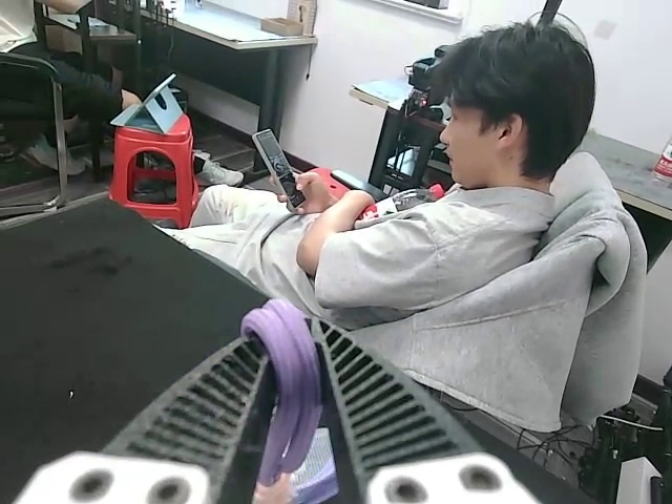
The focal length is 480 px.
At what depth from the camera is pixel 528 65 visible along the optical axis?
654 mm

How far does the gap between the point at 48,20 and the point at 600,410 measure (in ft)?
7.213

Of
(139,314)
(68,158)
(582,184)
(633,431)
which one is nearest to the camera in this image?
(139,314)

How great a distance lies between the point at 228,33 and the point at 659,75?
5.762 feet

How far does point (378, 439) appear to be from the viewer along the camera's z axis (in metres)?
0.089

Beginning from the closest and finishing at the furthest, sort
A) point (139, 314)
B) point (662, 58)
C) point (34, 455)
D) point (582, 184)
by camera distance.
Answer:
point (34, 455)
point (139, 314)
point (582, 184)
point (662, 58)

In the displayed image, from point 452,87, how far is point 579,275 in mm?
341

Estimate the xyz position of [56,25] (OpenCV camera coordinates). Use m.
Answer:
(-1.090, -0.881, 1.890)

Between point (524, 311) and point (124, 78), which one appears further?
point (124, 78)

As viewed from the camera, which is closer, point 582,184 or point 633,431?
point 582,184

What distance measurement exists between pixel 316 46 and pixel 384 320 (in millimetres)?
2125

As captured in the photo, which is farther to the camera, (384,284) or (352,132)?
(352,132)

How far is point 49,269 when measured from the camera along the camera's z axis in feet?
2.063

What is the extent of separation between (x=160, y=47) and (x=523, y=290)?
7.701 ft

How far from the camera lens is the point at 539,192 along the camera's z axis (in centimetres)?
70.7

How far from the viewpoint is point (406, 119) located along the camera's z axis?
145.2 centimetres

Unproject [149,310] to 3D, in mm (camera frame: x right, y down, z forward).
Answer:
(-226, 78, 596)

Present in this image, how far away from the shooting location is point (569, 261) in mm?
595

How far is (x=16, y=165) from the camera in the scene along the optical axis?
2160 mm

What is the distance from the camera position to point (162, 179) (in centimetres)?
210.7

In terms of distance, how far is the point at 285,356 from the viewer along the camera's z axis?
0.117 metres

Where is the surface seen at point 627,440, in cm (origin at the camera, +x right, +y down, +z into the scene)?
(72.4, 47.1, 116.2)

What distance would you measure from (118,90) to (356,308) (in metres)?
1.816
